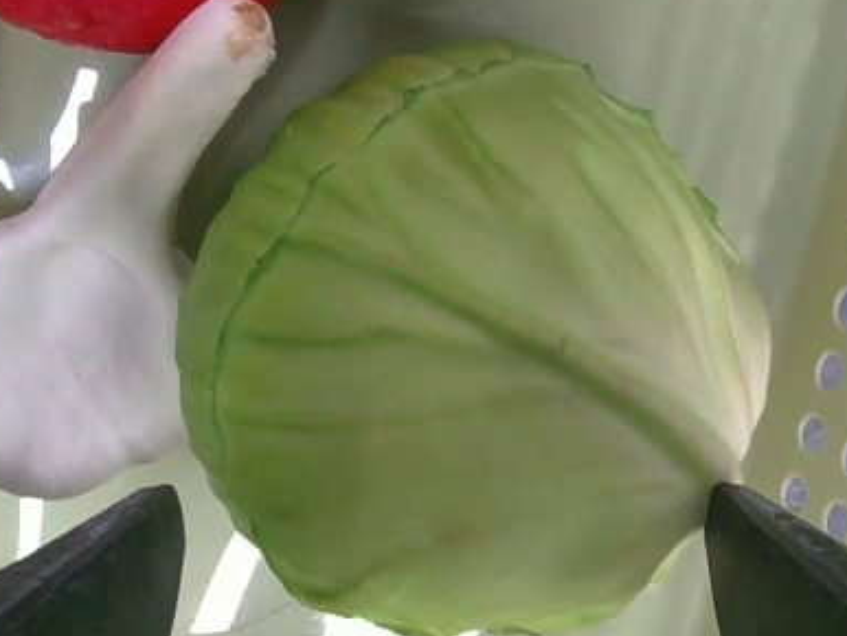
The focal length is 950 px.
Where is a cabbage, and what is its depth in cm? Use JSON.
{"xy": [477, 330], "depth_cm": 12.6}
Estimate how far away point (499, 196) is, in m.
0.127
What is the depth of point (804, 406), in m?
0.217
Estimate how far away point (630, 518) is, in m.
0.135
